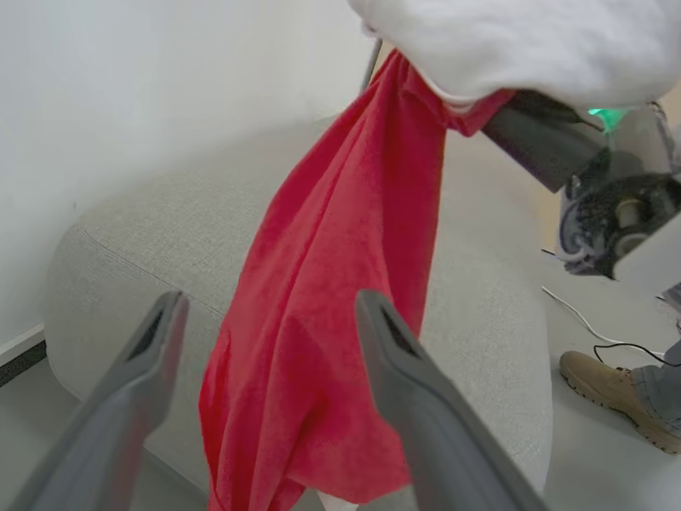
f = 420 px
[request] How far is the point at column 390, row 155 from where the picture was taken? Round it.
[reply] 7 inches
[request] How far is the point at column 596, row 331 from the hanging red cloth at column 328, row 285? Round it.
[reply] 51 inches
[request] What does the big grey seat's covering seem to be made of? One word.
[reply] Fabric
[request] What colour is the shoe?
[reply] The shoe is brown.
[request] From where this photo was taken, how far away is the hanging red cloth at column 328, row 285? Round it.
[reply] 6 inches
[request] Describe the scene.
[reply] A red cloth hangs in front of a large, rounded grey upholstered seat beside a pale wall, with two gripper fingers in the foreground. Some white fabric and part of a robotic device are at the upper right. A person's shoe and some cables are visible on the floor at the right.
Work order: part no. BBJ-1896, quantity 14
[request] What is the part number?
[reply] The part number is BBJ-1896.
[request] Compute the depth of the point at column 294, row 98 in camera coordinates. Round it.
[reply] 44 inches
